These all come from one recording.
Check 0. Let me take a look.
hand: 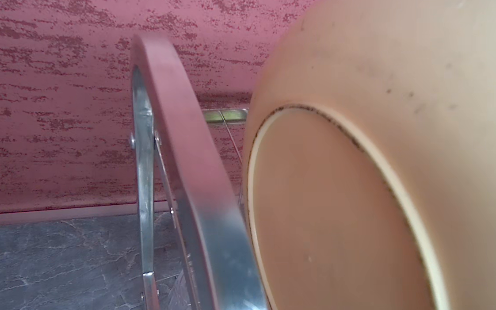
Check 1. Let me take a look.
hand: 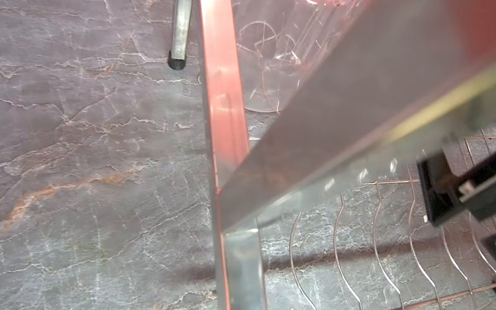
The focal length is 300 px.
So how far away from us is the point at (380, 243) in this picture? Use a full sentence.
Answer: Looking through the camera, the point at (380, 243) is about 278 millimeters away.
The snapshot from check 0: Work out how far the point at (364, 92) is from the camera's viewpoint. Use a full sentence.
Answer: Looking through the camera, the point at (364, 92) is about 81 millimeters away.
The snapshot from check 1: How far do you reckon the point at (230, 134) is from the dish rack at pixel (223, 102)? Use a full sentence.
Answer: A string stretched from the point at (230, 134) to the dish rack at pixel (223, 102) would measure 12 millimeters.
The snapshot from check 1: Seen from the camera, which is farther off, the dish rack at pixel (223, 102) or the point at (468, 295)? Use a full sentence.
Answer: Of the dish rack at pixel (223, 102) and the point at (468, 295), the camera is farther from the point at (468, 295).
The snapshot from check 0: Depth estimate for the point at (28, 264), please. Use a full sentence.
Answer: Along the camera's viewing axis, the point at (28, 264) is 421 millimeters out.
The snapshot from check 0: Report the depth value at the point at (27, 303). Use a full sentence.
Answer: The camera sees the point at (27, 303) at a depth of 388 millimeters.
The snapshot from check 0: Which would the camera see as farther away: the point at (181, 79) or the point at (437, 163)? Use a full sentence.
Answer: Given the point at (181, 79) and the point at (437, 163), the farther one from the lens is the point at (181, 79).
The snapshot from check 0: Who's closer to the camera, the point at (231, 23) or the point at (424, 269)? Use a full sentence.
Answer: Out of the point at (231, 23) and the point at (424, 269), closest to the camera is the point at (424, 269).
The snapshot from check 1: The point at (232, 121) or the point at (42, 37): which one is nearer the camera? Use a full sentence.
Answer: Measured from the camera, the closer of the point at (232, 121) and the point at (42, 37) is the point at (232, 121).
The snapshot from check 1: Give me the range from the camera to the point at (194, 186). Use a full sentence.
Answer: The camera sees the point at (194, 186) at a depth of 241 millimeters.
